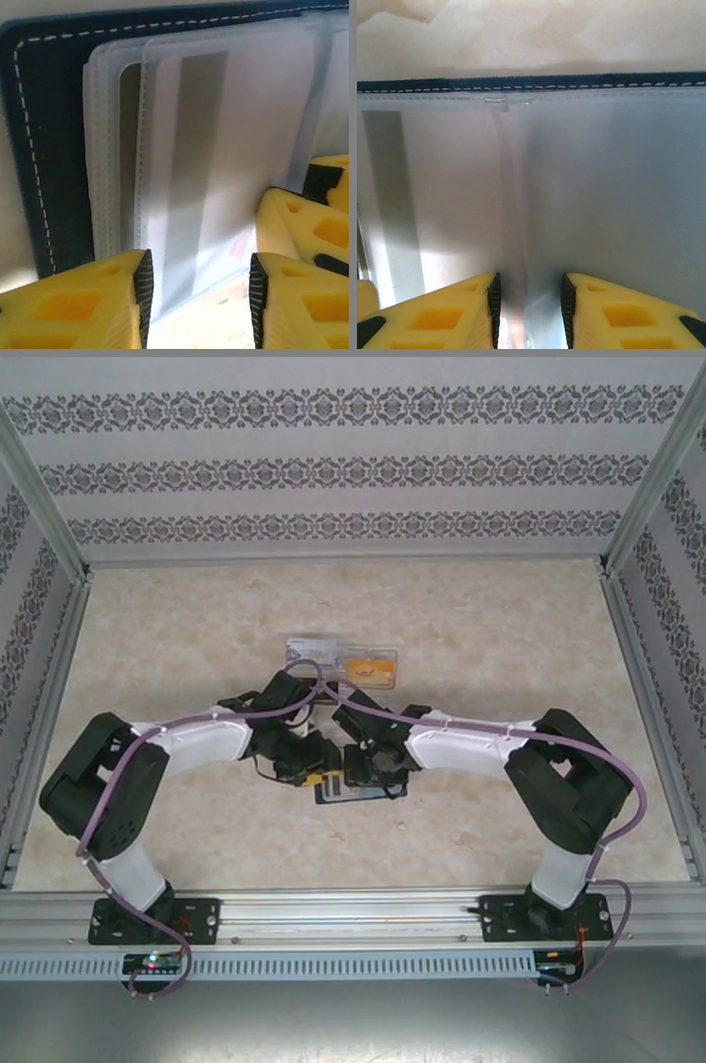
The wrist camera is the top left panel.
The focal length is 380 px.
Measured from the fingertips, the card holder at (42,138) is 5.0 centimeters away.
